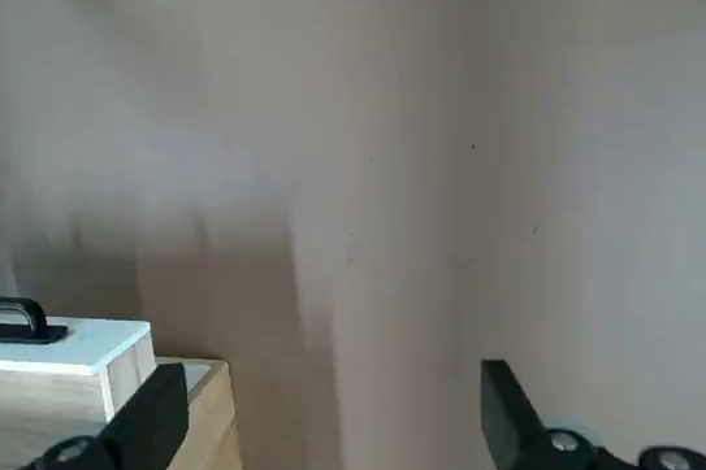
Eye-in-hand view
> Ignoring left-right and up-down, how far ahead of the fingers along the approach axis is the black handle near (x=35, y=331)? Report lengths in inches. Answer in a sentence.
Along the tool axis, the black handle near (x=35, y=331) sits beyond the tool tip by 11.0 in.
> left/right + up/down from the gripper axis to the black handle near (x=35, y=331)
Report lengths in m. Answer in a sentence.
To line the gripper up with the black handle near (x=35, y=331) in its own frame, it should move 0.288 m left and 0.108 m down.
